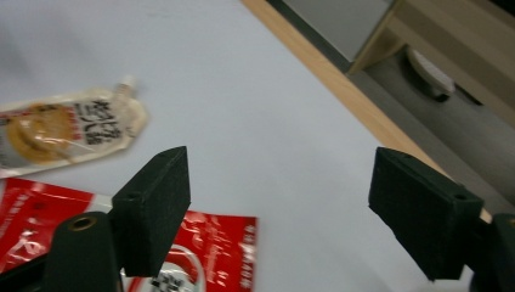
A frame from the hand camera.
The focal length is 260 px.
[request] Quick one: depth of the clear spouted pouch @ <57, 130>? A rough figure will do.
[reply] 26 centimetres
